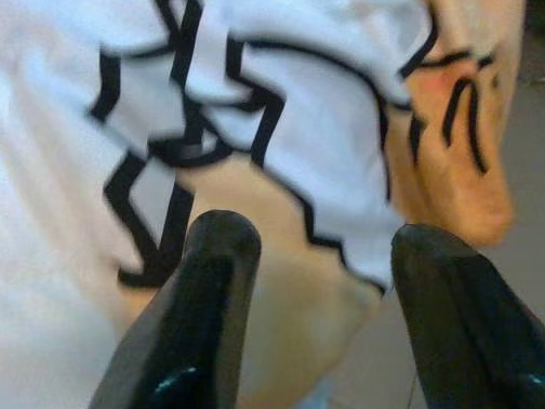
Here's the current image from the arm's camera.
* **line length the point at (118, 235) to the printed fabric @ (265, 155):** 5.2 cm
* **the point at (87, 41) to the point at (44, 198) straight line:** 5.0 cm
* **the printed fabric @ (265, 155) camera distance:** 14.3 cm
